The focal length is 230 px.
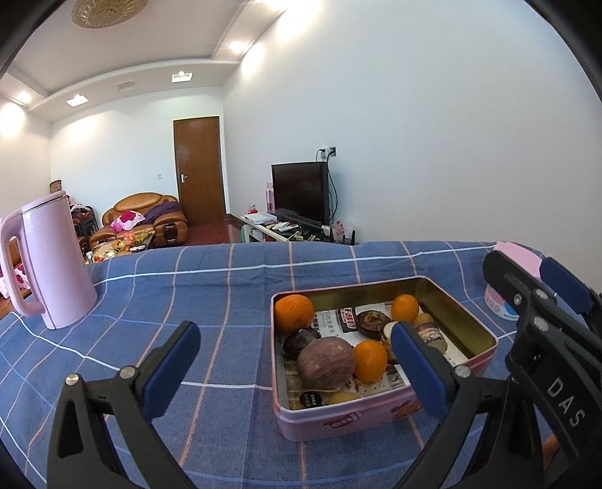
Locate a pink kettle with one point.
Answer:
[52,263]

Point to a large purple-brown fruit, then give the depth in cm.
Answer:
(327,363), 16.1 cm

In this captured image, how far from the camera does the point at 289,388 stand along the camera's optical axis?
0.181 m

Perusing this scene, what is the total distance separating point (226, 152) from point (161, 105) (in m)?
1.655

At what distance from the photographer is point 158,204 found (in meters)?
3.221

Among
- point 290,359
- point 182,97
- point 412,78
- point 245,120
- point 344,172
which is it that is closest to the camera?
point 290,359

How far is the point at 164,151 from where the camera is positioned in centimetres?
335.4

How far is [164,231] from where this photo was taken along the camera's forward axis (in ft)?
9.272

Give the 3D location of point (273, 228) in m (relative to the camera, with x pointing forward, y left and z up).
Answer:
(1.900, 0.172, 0.236)

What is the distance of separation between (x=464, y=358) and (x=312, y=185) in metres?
1.549

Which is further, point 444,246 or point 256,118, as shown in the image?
point 256,118

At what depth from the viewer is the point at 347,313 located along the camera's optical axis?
10.68 inches

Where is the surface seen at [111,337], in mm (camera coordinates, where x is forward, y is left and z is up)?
(225, 249, -109)

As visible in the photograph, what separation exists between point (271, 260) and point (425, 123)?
3.642ft

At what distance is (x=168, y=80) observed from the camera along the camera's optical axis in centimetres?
259.9

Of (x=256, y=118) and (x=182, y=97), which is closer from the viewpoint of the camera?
(x=256, y=118)

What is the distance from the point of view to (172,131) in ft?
10.870

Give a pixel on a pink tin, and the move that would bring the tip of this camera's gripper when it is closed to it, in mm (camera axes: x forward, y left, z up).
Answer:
(339, 418), offset (-10, -29, -69)

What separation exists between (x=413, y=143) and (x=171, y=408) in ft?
4.333

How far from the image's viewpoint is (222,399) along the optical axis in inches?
6.62
